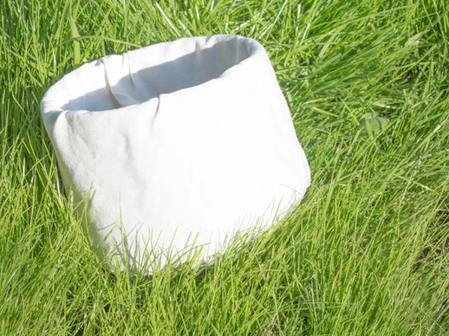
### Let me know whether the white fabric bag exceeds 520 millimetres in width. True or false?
False.

